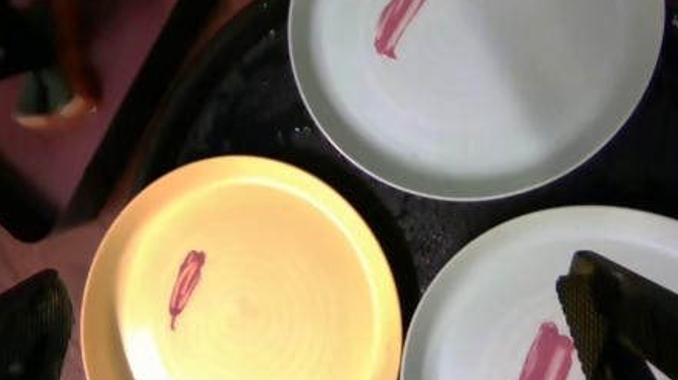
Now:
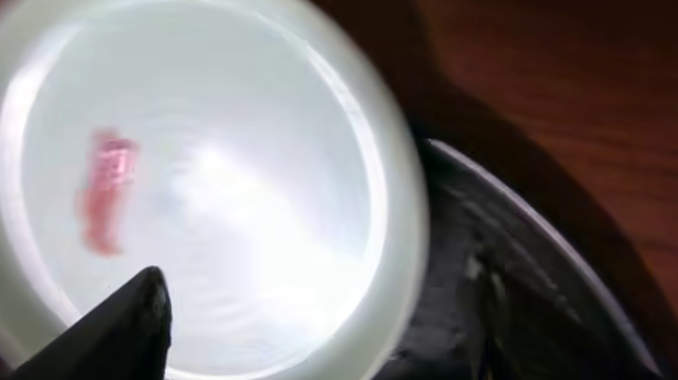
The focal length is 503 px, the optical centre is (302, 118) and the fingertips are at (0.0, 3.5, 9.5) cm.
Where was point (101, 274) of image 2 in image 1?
[372, 78]
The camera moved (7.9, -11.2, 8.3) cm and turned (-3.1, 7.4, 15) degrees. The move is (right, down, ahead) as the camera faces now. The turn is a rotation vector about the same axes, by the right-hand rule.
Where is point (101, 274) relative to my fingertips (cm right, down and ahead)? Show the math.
In image 1: (372, 78)
Lens distortion: small
Without the rotation = (372, 78) rotated by (3.1, -7.4, -15) degrees = (291, 43)
Shift in y = 43 − 274 = -231 px
Pixels from centre = 43 − 118 = -75 px
Depth = (focal length × move down − pixels from centre × move ahead) / shift = (503 × (-11.2) − (-75) × 8.3) / (-231) = (-5633.6 − (-622.5)) / (-231) = -5011.1 / (-231) = 21.7 cm
Right of the camera = (x − centre x) × depth / focal length = (101 − 302) × 21.7 / 503 = -8.7 cm
Down from the camera = (y − centre y) × depth / focal length = (274 − 118) × 21.7 / 503 = 6.7 cm
Offset = (right, down, depth) − fingertips = (-8.7, 6.7, 21.7) − (0.0, 3.5, 9.5) = (-8.7, 3.2, 12.2) cm
Between the fingers? no
